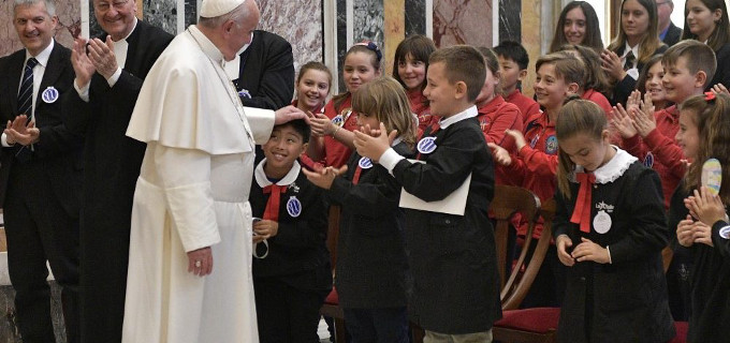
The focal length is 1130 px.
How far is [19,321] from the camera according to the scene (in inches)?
254

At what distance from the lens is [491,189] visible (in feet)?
16.4

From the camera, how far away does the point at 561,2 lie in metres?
9.43

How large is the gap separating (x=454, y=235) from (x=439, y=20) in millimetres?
4402

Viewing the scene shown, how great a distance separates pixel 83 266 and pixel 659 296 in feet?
8.42

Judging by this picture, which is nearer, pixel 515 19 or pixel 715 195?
pixel 715 195

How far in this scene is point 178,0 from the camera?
7.88 meters

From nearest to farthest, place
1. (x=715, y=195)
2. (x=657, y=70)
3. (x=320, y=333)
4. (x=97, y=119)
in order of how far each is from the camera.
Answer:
1. (x=715, y=195)
2. (x=97, y=119)
3. (x=657, y=70)
4. (x=320, y=333)

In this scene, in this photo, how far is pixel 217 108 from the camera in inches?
189

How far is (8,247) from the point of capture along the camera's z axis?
6.37m

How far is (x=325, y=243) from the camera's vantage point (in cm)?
598

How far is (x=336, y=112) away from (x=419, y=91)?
0.52m

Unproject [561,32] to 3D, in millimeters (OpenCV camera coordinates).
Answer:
(1313, -927, 7543)

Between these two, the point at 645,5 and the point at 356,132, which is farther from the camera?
the point at 645,5

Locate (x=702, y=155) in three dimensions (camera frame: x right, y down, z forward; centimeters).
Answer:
(138, -6, 461)

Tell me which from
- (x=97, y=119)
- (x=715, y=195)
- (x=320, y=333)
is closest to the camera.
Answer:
(x=715, y=195)

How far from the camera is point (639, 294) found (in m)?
4.66

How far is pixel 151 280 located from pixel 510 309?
1.71 m

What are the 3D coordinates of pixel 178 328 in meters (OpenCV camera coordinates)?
(-0.78, 0.66, 4.73)

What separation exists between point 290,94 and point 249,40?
3.57ft

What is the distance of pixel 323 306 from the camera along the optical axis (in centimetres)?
606

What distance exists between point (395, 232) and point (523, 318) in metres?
0.73

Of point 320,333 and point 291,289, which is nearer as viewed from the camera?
point 291,289
